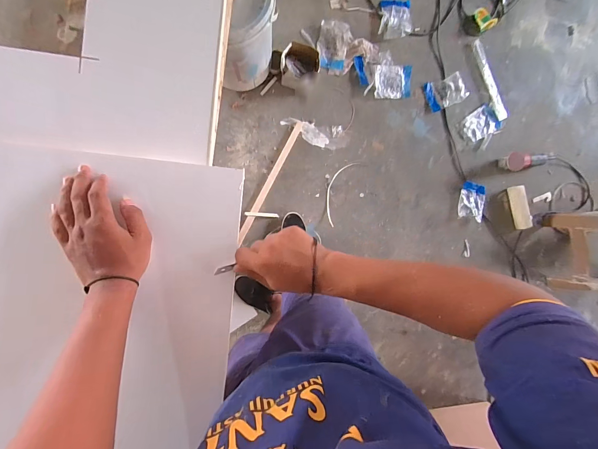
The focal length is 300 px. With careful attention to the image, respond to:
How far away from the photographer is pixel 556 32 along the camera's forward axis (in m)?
1.535

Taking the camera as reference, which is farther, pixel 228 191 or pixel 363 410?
pixel 228 191

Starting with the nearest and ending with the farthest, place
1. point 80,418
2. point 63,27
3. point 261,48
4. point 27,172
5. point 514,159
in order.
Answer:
point 80,418, point 27,172, point 63,27, point 261,48, point 514,159

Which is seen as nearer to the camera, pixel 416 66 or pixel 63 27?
pixel 63 27

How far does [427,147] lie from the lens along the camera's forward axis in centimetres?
137.8

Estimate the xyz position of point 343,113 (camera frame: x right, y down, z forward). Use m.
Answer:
(0.196, -0.496, 1.338)

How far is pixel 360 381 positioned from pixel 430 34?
1.599m

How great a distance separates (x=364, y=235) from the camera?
1353 mm

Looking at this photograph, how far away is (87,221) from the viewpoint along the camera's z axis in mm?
353

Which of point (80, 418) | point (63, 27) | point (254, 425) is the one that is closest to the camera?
point (80, 418)

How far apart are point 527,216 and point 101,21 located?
168.2 centimetres

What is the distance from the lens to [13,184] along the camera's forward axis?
0.381 metres

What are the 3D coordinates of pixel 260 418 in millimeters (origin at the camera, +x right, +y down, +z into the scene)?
(-42, 208, 323)

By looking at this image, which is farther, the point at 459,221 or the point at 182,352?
the point at 459,221

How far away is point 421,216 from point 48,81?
133.9 cm

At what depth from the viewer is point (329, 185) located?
1328mm

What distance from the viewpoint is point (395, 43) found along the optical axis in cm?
139.3

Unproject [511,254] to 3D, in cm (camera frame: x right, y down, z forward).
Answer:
(103.4, 14.7, 146.3)

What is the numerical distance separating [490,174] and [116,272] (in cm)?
159.0

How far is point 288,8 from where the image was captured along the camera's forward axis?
51.69 inches

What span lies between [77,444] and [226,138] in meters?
1.146

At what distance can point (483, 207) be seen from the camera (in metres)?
1.398

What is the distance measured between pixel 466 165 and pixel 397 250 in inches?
21.04
